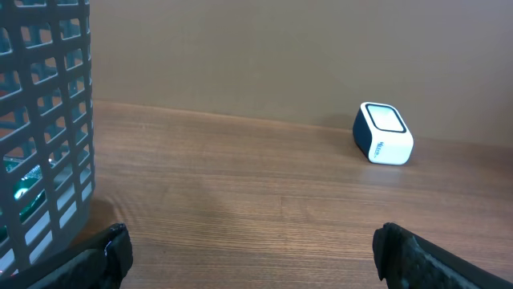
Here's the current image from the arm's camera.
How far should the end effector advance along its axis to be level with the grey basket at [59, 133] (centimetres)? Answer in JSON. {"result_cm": 12.2}
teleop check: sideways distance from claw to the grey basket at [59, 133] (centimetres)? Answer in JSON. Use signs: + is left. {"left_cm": 16.1}
